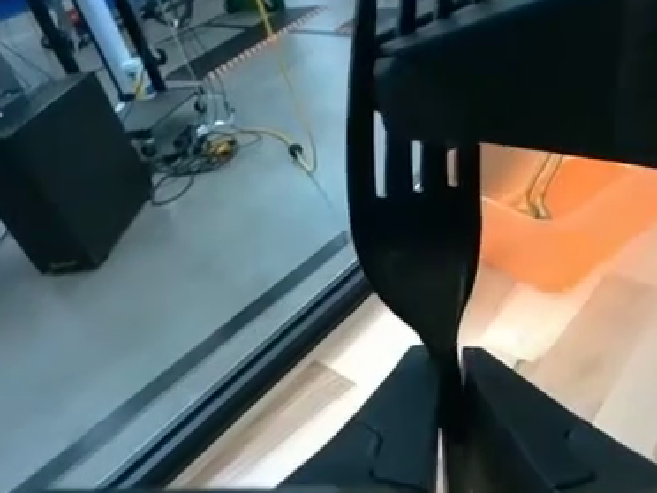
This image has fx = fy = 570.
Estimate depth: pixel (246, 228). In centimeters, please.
226.9 centimeters
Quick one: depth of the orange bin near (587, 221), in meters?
0.350 meters
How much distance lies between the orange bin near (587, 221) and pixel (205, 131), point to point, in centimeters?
287.6 centimeters
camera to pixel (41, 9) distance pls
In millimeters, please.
2817 millimeters
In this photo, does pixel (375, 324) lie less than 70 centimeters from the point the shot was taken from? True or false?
True
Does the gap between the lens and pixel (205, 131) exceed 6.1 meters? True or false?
False
